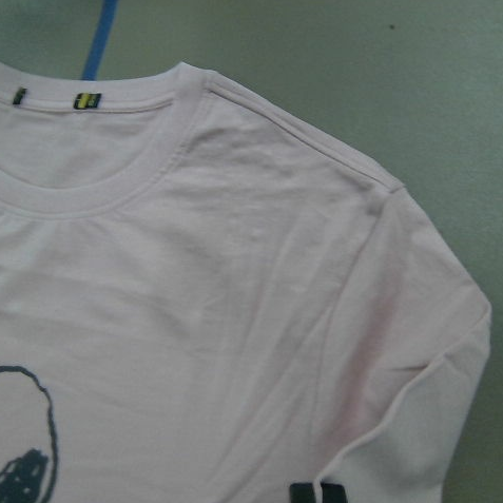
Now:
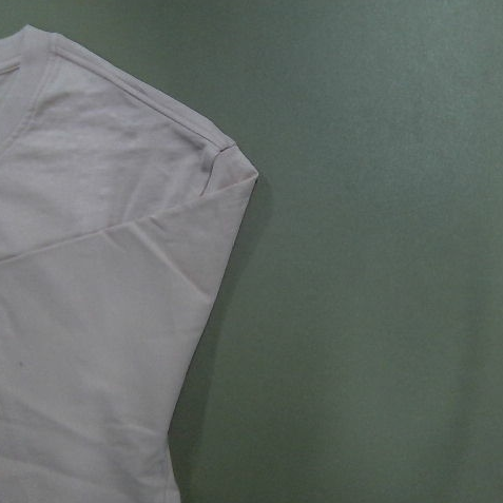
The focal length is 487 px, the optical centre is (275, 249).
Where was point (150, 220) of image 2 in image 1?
[307, 266]
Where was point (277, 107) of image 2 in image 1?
[452, 147]
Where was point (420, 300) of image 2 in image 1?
out of view
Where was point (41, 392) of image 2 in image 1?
[177, 456]
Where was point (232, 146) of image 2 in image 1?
[402, 187]
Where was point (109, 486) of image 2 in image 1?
out of view
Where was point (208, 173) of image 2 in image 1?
[375, 217]
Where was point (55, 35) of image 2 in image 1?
[209, 72]
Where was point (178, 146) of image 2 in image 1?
[340, 186]
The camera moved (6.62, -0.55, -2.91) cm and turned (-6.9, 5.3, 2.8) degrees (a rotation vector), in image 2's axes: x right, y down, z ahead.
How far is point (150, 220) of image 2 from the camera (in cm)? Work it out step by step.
Match in image 1: (307, 266)
Lens distortion: small
With the camera's turn undone = (307, 266) rotated by (6.9, -5.3, -2.8) degrees = (261, 207)
Parallax in x = 261 - 150 = 111 px
Pixels from centre = 261 - 275 = -14 px
Depth = (focal length × move right - pixels from centre × move ahead) / parallax = (487 × 6.62 - (-14) × (-2.91)) / 111 = (3223.94 - 40.74) / 111 = 3183.2 / 111 = 28.7 cm
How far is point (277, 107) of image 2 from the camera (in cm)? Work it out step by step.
Match in image 1: (452, 147)
Lens distortion: small
With the camera's turn undone = (452, 147) rotated by (6.9, -5.3, -2.8) degrees = (401, 80)
Parallax in x = 401 - 277 = 124 px
Pixels from centre = 401 - 275 = 126 px
Depth = (focal length × move right - pixels from centre × move ahead) / parallax = (487 × 6.62 - 126 × (-2.91)) / 124 = (3223.94 - (-366.66)) / 124 = 3590.6 / 124 = 29.0 cm
